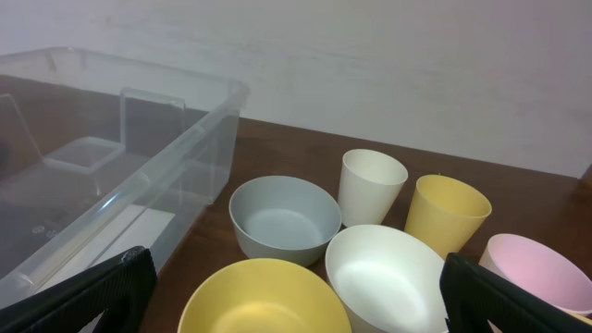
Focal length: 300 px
Would pulling the yellow cup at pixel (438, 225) to the left bring it closer to the centre of the photo? Yes
If the next step is grabbing the yellow cup, which way, right or left in the camera image, should the gripper head? Right
